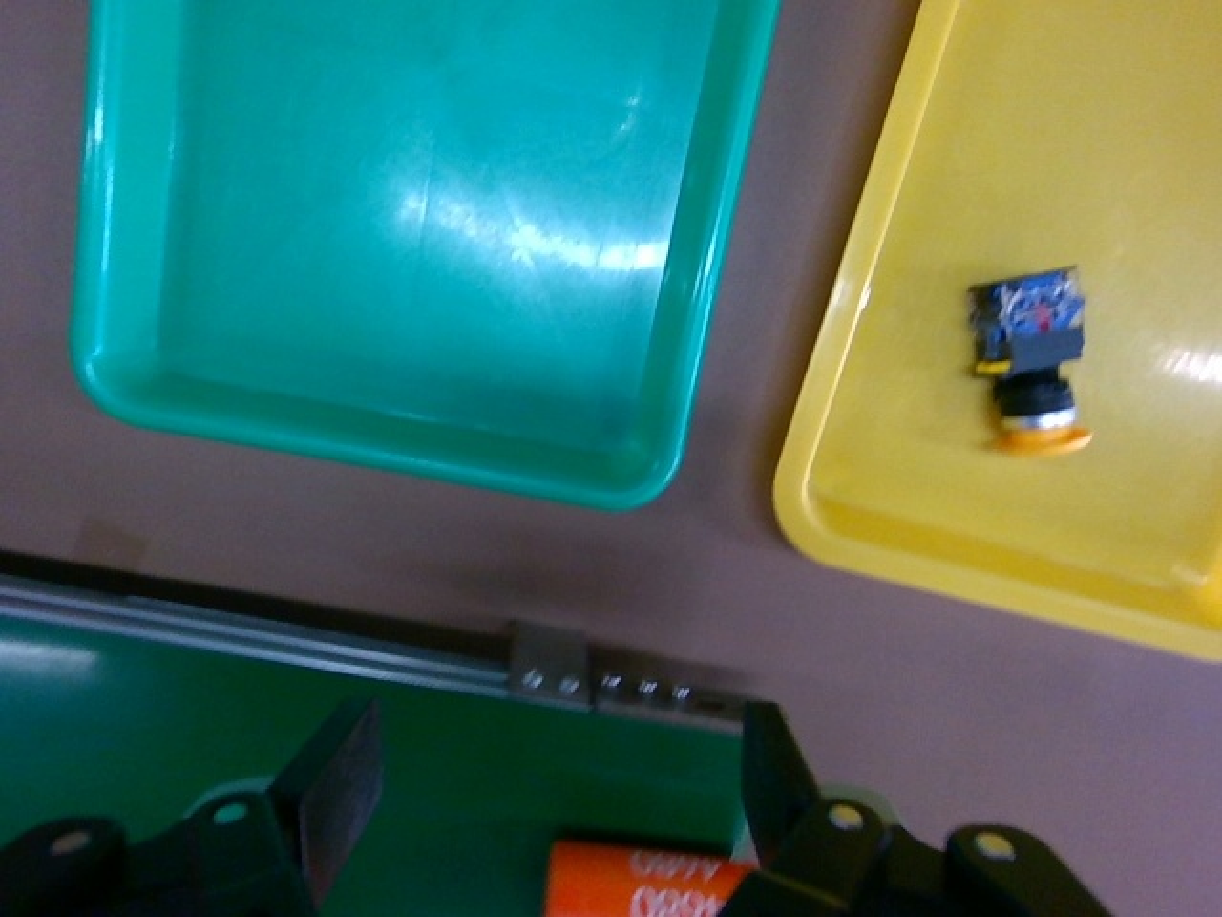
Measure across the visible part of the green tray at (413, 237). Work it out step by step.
True size ≈ 25.3 cm
Opposite edges: (81, 217), (721, 256)
Size in the image = √((721 − 81)² + (256 − 217)²) = 641 px
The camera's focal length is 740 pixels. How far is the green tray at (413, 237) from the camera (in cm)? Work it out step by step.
Depth = focal length × true size ÷ size in the image = 740 × 25.3 ÷ 641 = 29.2 cm
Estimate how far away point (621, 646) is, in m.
0.36
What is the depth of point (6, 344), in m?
0.32
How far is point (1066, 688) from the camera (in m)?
0.38
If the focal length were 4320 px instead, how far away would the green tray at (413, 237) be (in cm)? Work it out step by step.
Depth = focal length × true size ÷ size in the image = 4320 × 25.3 ÷ 641 = 170.5 cm
